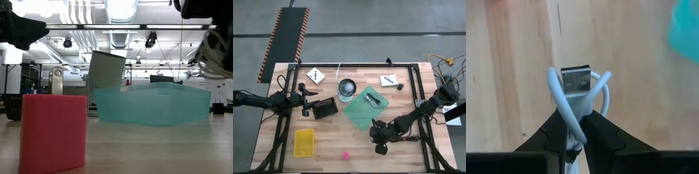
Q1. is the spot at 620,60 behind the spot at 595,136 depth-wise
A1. yes

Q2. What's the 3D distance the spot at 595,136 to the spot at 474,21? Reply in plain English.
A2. Around 0.213 m.

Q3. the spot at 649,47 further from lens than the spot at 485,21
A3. no

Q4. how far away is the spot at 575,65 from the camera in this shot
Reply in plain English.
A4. It's roughly 0.181 m from the lens.

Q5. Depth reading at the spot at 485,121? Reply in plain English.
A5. About 0.193 m from the camera.

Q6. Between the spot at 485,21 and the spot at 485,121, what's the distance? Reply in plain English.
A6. The distance is about 0.118 m.

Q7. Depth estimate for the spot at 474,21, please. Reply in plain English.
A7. I'd say 0.205 m.

